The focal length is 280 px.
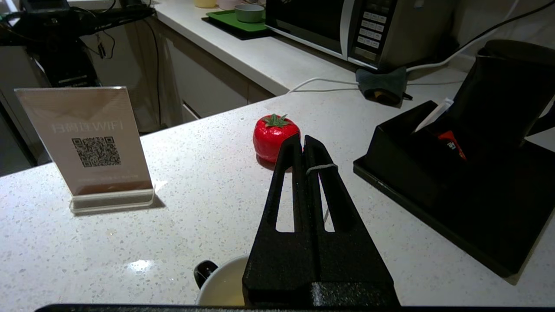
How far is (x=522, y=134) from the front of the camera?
0.463 m

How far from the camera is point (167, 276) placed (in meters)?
0.304

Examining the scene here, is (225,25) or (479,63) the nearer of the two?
(479,63)

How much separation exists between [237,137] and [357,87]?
0.362m

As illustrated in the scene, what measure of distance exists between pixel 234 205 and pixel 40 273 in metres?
0.220

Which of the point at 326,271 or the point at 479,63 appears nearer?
the point at 326,271

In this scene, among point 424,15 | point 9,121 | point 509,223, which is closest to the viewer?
point 509,223

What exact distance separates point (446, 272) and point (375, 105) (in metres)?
0.401

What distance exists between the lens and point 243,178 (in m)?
0.428

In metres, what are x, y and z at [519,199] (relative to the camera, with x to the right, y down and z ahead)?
(0.367, 0.061, 0.427)

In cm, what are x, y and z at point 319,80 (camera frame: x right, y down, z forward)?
(10.4, -20.4, 71.9)

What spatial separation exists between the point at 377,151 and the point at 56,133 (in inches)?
15.94

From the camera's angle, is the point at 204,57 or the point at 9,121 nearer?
the point at 204,57

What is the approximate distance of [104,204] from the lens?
363 mm

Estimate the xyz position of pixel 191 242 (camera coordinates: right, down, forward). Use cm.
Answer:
(-10.6, 9.9, 33.9)

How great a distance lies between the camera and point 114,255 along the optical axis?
0.317m

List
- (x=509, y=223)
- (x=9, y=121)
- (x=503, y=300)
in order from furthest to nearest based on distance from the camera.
(x=9, y=121)
(x=509, y=223)
(x=503, y=300)

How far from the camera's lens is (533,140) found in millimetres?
591

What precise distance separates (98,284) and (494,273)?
1.485 ft

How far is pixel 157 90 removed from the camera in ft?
5.354

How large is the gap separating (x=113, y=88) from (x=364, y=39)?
0.616m

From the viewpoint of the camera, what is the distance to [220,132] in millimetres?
517

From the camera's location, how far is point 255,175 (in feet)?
1.428
